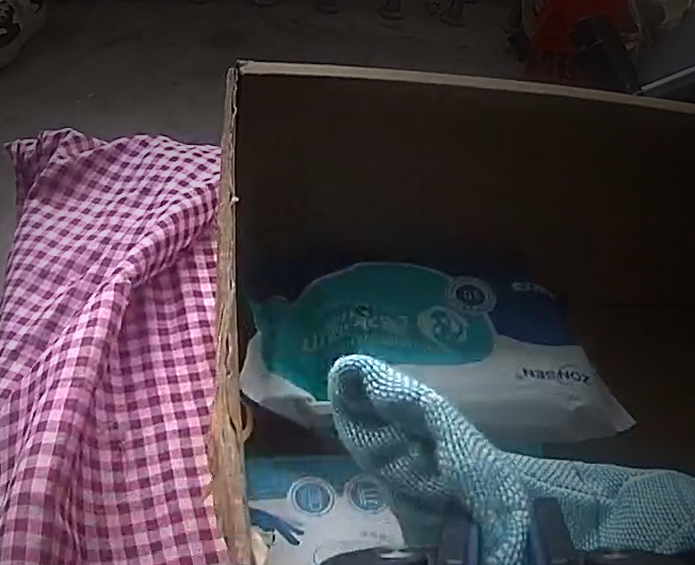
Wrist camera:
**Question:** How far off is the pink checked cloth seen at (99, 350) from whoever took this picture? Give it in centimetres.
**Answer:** 29 cm

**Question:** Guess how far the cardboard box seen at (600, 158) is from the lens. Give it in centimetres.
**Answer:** 32 cm

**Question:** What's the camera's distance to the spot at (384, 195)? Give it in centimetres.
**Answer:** 32 cm

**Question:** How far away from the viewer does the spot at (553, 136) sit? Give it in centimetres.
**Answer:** 31 cm

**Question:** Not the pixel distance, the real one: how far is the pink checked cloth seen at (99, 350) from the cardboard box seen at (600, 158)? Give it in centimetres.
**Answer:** 22 cm

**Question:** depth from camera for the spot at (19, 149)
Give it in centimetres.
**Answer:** 46 cm

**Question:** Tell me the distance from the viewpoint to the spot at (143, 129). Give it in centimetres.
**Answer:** 129 cm

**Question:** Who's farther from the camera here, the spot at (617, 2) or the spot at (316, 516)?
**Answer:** the spot at (617, 2)

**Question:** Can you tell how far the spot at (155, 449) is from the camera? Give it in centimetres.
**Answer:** 29 cm

